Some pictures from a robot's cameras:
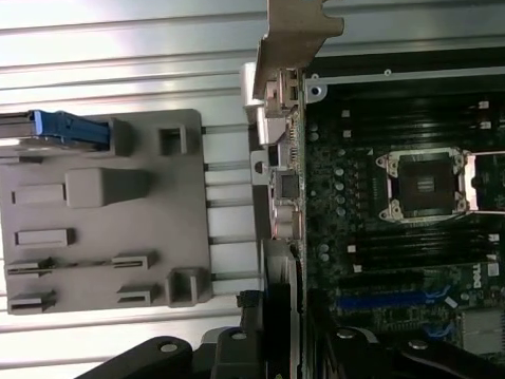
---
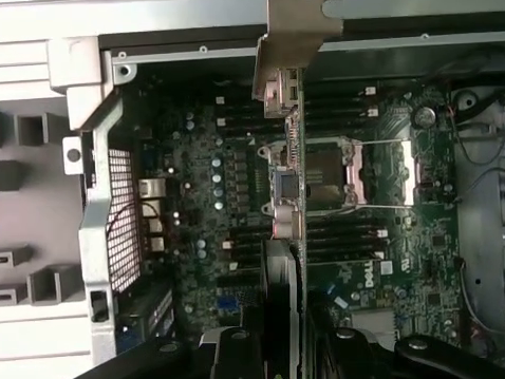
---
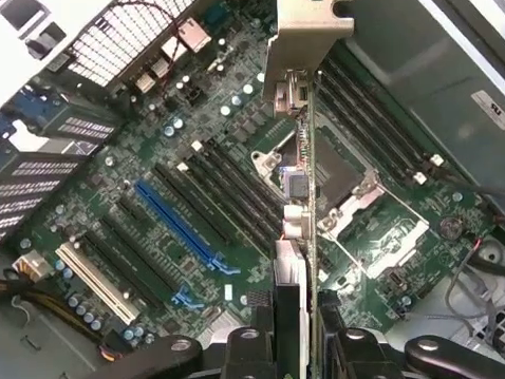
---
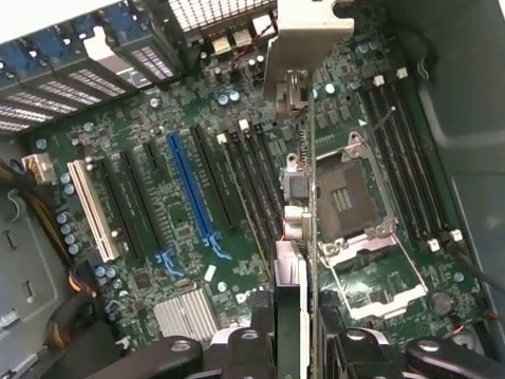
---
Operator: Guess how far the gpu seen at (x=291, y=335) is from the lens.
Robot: Around 135 mm
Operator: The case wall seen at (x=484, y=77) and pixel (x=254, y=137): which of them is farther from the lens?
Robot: Pixel (x=254, y=137)
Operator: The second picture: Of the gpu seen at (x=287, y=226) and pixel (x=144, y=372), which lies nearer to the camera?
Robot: Pixel (x=144, y=372)
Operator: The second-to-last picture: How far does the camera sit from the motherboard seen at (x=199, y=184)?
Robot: Around 339 mm
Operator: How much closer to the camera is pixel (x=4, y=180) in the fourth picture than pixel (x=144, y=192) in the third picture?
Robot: 62 mm
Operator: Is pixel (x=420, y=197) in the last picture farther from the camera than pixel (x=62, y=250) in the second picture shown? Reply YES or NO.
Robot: NO
